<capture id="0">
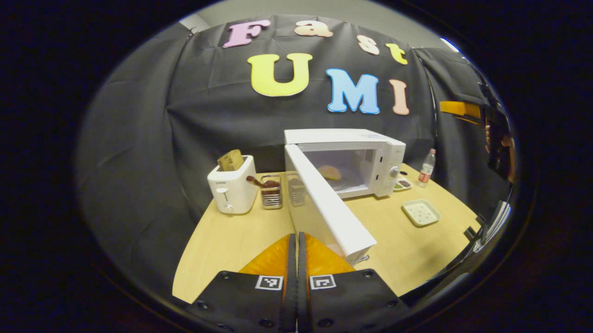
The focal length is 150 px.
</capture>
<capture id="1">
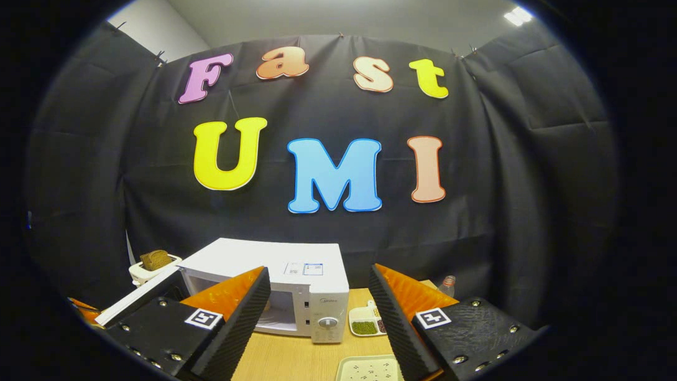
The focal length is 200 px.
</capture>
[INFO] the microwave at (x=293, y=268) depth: 16 in.
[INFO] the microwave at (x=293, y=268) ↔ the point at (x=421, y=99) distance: 33 in.
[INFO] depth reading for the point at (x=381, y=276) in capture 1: 5 in.
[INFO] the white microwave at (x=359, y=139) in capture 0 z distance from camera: 18 in.
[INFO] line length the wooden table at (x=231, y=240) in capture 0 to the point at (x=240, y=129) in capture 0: 23 in.
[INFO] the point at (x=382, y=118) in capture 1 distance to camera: 27 in.
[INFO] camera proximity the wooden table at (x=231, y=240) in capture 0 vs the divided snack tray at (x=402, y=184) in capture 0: The wooden table.
